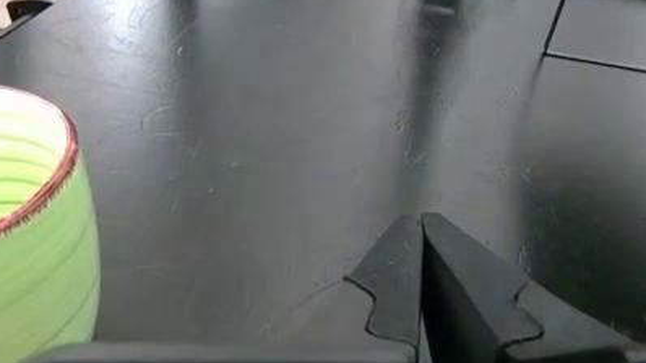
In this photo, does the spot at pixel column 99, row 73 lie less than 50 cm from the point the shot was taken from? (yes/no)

yes

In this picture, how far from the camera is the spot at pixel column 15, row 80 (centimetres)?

38.7 cm

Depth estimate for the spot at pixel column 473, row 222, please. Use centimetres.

30.1 cm

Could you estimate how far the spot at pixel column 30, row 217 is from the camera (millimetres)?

147 mm

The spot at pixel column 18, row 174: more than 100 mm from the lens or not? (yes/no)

yes

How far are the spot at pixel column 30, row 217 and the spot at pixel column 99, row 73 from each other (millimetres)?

285 mm

